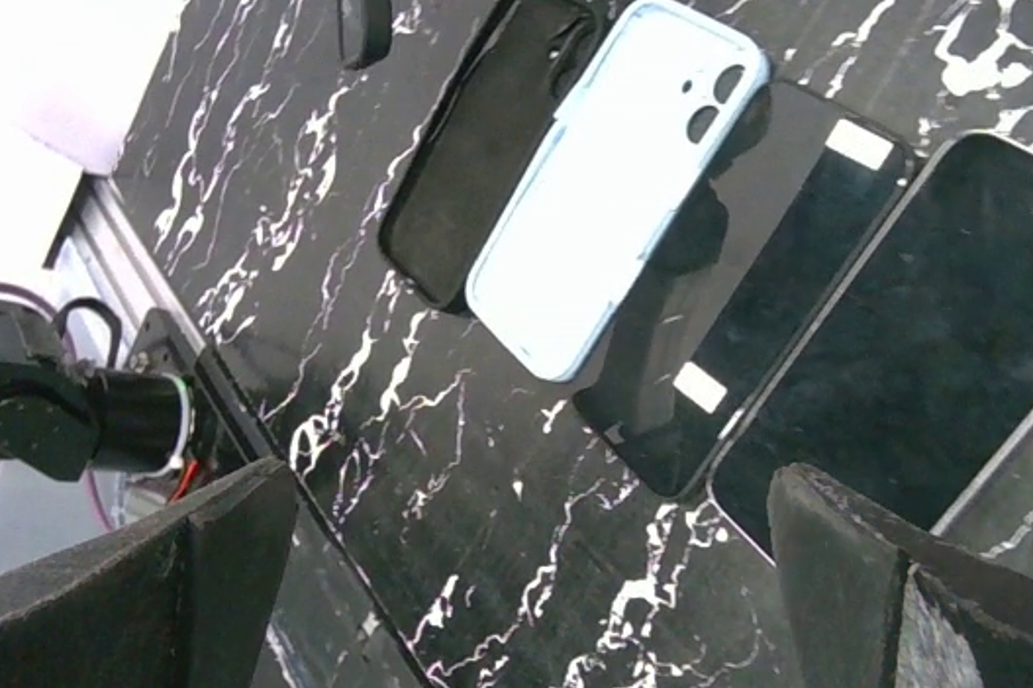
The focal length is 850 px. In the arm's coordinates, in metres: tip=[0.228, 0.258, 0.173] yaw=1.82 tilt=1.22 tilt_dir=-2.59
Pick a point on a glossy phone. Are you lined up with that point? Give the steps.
Glossy phone: pixel (994, 283)
Going straight down, the gripper lands at: (861, 521)
Offset right in the image ≈ 0.049 m
Offset up in the image ≈ 0.066 m
Image right, in the arm's axes = (cos(yaw), sin(yaw)) = (cos(1.82), sin(1.82)) = (-0.247, 0.969)
Image up, in the arm's axes = (-sin(yaw), cos(yaw)) = (-0.969, -0.247)
Move = offset right × image right + offset up × image up = 0.049 × (-0.247, 0.969) + 0.066 × (-0.969, -0.247) = (-0.076, 0.031) m
Target = tip + move = (0.228, 0.258) + (-0.076, 0.031) = (0.152, 0.289) m
Length of the move = √((-0.076)² + 0.031²) = 0.082 m
Lined up (within 0.02 m)? 0.082 ≥ 0.02, so no
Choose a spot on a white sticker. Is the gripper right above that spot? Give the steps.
White sticker: pixel (855, 144)
Going straight down, the gripper lands at: (861, 521)
Offset right in the image ≈ 0.014 m
Offset up in the image ≈ 0.122 m
Image right, in the arm's axes = (cos(yaw), sin(yaw)) = (cos(1.82), sin(1.82)) = (-0.247, 0.969)
Image up, in the arm's axes = (-sin(yaw), cos(yaw)) = (-0.969, -0.247)
Move = offset right × image right + offset up × image up = 0.014 × (-0.247, 0.969) + 0.122 × (-0.969, -0.247) = (-0.122, -0.017) m
Target = tip + move = (0.228, 0.258) + (-0.122, -0.017) = (0.106, 0.241) m
Length of the move = √((-0.122)² + (-0.017)²) = 0.123 m
Lined up (within 0.02 m)? 0.123 ≥ 0.02, so no
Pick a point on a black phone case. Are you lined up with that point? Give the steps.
Black phone case: pixel (532, 48)
Going straight down, the gripper lands at: (861, 521)
Offset right in the image ≈ -0.128 m
Offset up in the image ≈ 0.220 m
Image right, in the arm's axes = (cos(yaw), sin(yaw)) = (cos(1.82), sin(1.82)) = (-0.247, 0.969)
Image up, in the arm's axes = (-sin(yaw), cos(yaw)) = (-0.969, -0.247)
Move = offset right × image right + offset up × image up = -0.128 × (-0.247, 0.969) + 0.220 × (-0.969, -0.247) = (-0.182, -0.178) m
Target = tip + move = (0.228, 0.258) + (-0.182, -0.178) = (0.046, 0.080) m
Length of the move = √((-0.182)² + (-0.178)²) = 0.255 m
Lined up (within 0.02 m)? 0.255 ≥ 0.02, so no
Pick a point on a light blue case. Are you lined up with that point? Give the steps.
Light blue case: pixel (620, 163)
Going straight down, the gripper lands at: (861, 521)
Offset right in the image ≈ -0.081 m
Offset up in the image ≈ 0.147 m
Image right, in the arm's axes = (cos(yaw), sin(yaw)) = (cos(1.82), sin(1.82)) = (-0.247, 0.969)
Image up, in the arm's axes = (-sin(yaw), cos(yaw)) = (-0.969, -0.247)
Move = offset right × image right + offset up × image up = -0.081 × (-0.247, 0.969) + 0.147 × (-0.969, -0.247) = (-0.122, -0.115) m
Target = tip + move = (0.228, 0.258) + (-0.122, -0.115) = (0.106, 0.143) m
Length of the move = √((-0.122)² + (-0.115)²) = 0.168 m
Lined up (within 0.02 m)? 0.168 ≥ 0.02, so no
